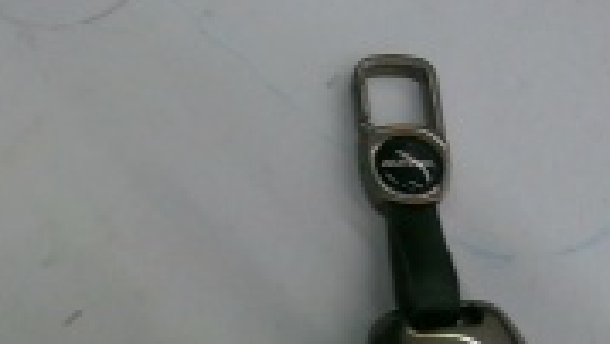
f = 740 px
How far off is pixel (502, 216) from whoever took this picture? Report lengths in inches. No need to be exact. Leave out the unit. 7
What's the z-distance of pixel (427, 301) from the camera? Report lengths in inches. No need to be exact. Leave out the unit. 6
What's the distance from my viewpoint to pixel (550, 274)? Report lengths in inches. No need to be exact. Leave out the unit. 7
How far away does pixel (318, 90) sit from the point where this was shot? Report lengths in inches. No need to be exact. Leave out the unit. 8
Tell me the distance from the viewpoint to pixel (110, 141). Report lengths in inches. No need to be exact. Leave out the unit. 7
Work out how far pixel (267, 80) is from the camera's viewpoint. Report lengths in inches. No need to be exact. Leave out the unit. 8
